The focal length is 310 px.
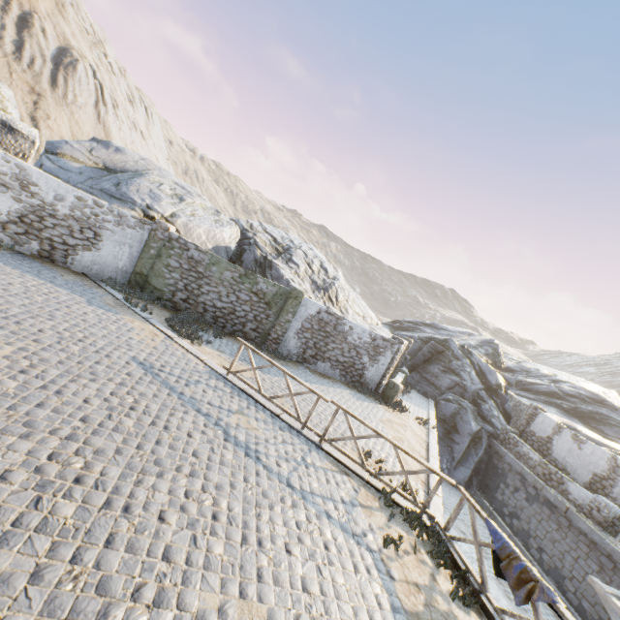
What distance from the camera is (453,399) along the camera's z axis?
21000 mm

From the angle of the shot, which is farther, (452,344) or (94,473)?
(452,344)

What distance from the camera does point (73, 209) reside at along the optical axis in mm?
11633

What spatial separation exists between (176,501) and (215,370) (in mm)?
5130

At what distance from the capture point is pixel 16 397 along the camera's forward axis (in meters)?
5.13

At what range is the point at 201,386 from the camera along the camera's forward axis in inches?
332

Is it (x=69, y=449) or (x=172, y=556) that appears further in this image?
(x=69, y=449)

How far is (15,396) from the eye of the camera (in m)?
5.13

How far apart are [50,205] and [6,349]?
7791mm

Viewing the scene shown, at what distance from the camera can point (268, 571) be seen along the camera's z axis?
4.39m

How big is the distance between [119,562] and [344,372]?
12.6 m

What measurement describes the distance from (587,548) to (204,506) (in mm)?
16797

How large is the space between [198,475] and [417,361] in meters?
22.1

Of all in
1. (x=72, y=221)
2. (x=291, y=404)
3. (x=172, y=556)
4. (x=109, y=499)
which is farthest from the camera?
(x=72, y=221)

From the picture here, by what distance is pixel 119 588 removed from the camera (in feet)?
11.1

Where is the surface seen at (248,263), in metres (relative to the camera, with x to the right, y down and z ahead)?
(-3.30, -2.47, 16.61)

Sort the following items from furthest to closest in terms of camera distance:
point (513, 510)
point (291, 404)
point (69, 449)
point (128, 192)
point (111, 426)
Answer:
1. point (513, 510)
2. point (128, 192)
3. point (291, 404)
4. point (111, 426)
5. point (69, 449)

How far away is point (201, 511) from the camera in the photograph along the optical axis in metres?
4.79

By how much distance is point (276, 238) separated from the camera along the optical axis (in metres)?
24.1

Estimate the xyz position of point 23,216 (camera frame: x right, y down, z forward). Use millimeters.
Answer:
(-10273, -3355, 11125)

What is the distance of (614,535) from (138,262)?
22.9 metres

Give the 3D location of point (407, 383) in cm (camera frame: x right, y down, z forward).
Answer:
(732, 550, 2330)

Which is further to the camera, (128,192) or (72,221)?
(128,192)
